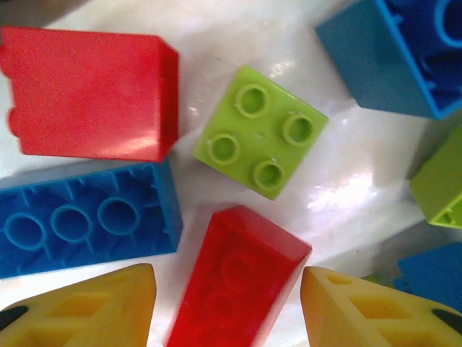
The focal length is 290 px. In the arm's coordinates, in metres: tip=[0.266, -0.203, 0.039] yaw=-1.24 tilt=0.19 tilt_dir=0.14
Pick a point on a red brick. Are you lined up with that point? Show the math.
Red brick: at (238, 282)
Going straight down, the gripper lands at: (228, 279)
Offset right in the image ≈ 0.004 m
Offset up in the image ≈ 0.004 m
Image right, in the arm's axes = (cos(yaw), sin(yaw)) = (cos(-1.24), sin(-1.24)) = (0.325, -0.946)
Image up, in the arm's axes = (-sin(yaw), cos(yaw)) = (0.946, 0.325)
Move = offset right × image right + offset up × image up = 0.004 × (0.325, -0.946) + 0.004 × (0.946, 0.325) = (0.005, -0.002) m
New position = tip + move = (0.266, -0.203) + (0.005, -0.002) = (0.271, -0.205) m
Distance to move = √(0.005² + (-0.002)²) = 0.005 m
Lined up (within 0.02 m)? 0.005 < 0.02, so yes
